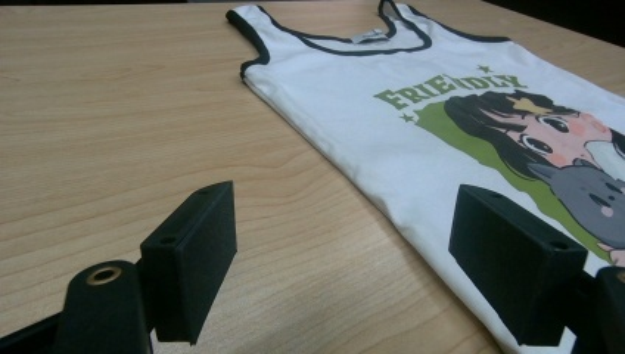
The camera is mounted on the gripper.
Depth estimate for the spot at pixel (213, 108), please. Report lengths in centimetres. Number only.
23.2
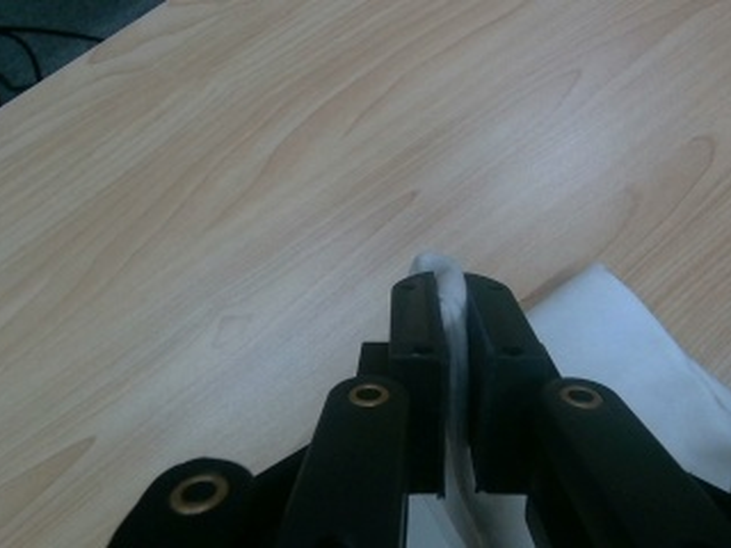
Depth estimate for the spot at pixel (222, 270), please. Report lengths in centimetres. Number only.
23.2
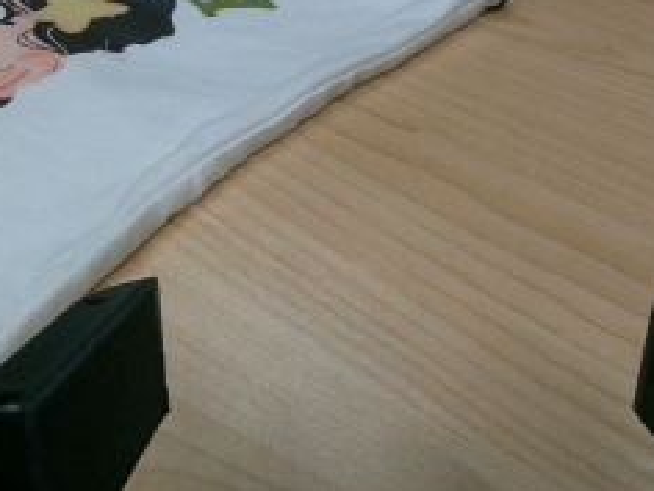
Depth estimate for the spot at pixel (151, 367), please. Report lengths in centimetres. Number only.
9.0
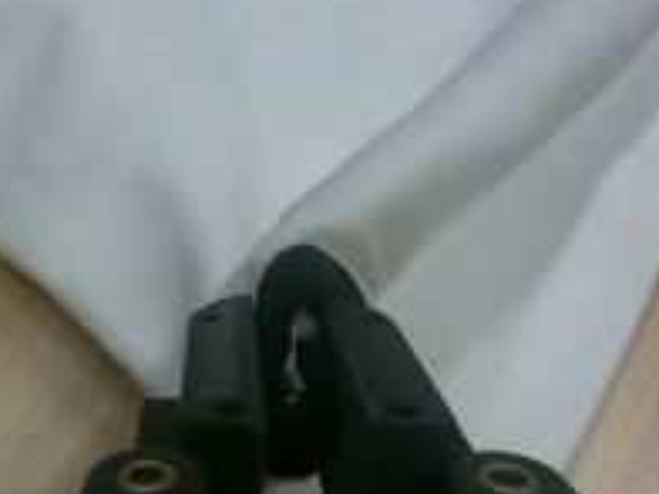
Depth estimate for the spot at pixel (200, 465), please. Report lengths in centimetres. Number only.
7.1
